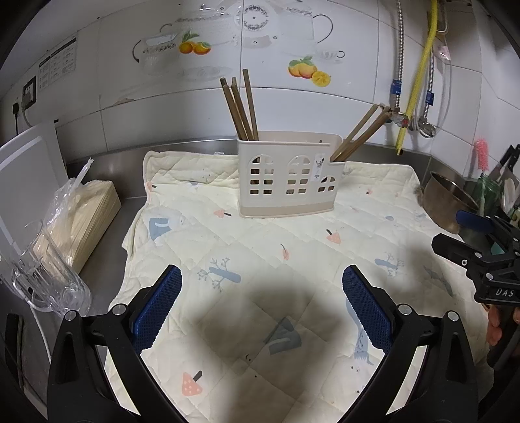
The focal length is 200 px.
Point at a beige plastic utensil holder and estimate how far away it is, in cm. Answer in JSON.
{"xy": [288, 172], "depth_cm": 31.9}
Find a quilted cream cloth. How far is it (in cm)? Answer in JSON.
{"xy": [262, 336], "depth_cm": 19.1}
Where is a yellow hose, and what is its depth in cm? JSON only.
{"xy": [414, 97], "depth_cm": 36.2}
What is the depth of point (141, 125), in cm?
35.6
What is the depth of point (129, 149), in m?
0.358
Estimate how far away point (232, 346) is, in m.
0.178
